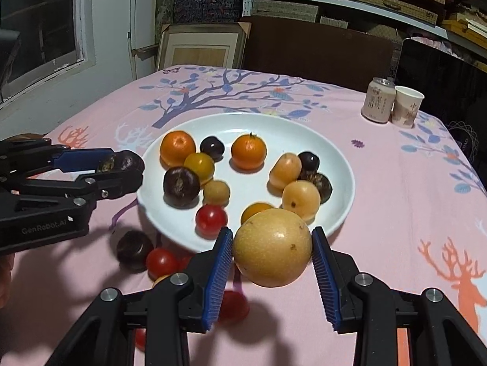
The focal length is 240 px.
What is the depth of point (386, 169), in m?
0.359
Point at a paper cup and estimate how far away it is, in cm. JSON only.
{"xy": [408, 101], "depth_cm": 45.4}
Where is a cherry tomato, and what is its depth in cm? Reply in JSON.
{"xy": [160, 261], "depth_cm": 18.1}
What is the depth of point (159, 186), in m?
0.265
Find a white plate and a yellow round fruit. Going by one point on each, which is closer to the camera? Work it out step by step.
White plate: pixel (283, 135), depth ≈ 37.1 cm
Yellow round fruit: pixel (272, 249), depth ≈ 10.5 cm
Depths: 10.5 < 37.1
Answer: yellow round fruit
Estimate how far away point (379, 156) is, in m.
0.389
